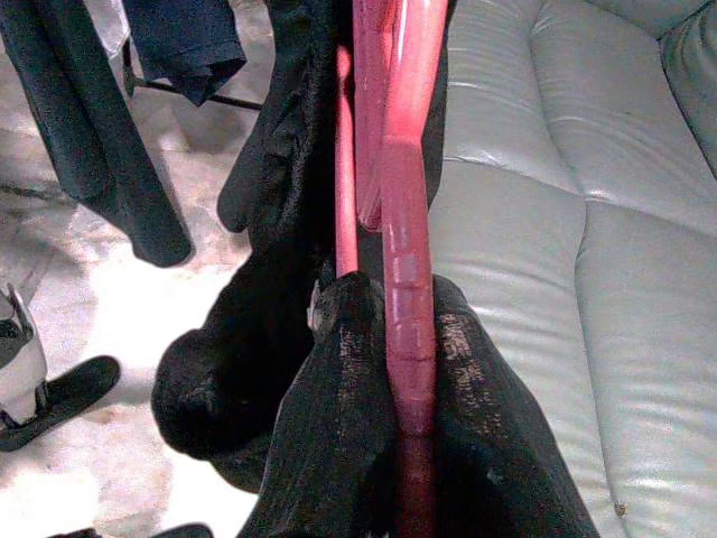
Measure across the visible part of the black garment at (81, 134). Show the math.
Real span ≈ 10.3 cm
Edge pixels: (49, 149), (128, 114)
Span in the image = √((128 - 49)² + (149 - 114)²) = 86 px
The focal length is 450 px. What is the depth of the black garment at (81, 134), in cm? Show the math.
Distance = focal length × real span / span in the image = 450 × 10.3 / 86 = 53.9 cm
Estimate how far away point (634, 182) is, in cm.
60.3
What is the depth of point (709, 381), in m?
0.451
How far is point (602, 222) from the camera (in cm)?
55.4
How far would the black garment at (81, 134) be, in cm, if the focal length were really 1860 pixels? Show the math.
Distance = focal length × real span / span in the image = 1860 × 10.3 / 86 = 222.8 cm
